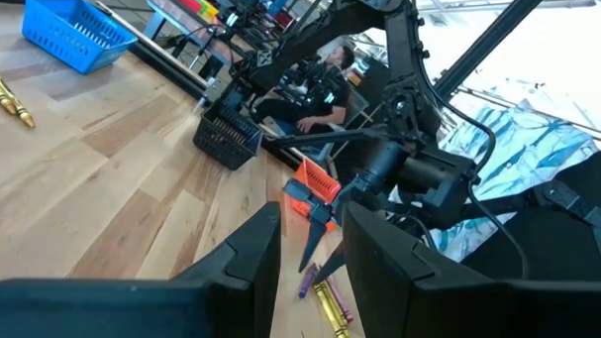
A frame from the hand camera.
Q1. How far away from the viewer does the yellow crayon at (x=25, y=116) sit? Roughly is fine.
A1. 324 millimeters

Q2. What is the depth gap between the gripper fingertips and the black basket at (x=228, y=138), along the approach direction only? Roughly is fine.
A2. 412 millimeters

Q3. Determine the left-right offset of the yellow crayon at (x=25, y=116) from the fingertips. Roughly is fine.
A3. left 278 millimeters

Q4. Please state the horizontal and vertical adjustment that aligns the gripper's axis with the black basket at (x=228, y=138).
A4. left 108 millimeters and down 88 millimeters

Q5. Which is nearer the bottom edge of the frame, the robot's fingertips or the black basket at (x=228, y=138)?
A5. the robot's fingertips

